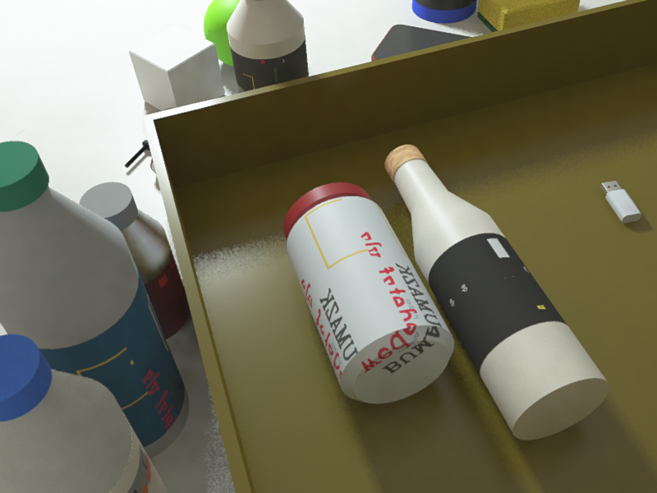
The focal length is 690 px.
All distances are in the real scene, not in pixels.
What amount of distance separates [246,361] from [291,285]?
6.9 cm

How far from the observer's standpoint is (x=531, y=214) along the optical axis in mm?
532

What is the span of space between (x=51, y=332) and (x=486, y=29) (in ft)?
1.851

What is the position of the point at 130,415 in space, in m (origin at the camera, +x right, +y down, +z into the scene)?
(-0.109, 0.093, 0.379)

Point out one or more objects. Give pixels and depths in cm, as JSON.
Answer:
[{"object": "bolt", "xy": [139, 153], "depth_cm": 60.3}, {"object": "bottle", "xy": [84, 299], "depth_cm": 30.9}, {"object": "plug", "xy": [621, 202], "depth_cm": 52.3}]

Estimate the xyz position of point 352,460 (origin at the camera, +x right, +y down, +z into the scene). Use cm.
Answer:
(1.4, 12.7, 40.5)

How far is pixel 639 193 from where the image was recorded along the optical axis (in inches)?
21.26

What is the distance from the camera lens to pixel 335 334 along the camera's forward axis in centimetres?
40.0

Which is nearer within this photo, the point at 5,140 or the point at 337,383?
the point at 337,383

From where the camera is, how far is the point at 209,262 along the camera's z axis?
20.33 inches

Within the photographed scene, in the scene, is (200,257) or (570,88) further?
(570,88)

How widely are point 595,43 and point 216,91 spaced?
350 millimetres

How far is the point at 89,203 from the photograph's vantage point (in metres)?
0.390

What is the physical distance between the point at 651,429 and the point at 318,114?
13.26 inches

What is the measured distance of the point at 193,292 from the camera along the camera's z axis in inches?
15.94

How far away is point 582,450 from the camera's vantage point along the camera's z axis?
402 mm

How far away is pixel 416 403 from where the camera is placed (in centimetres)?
42.8

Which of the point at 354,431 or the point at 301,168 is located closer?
the point at 354,431
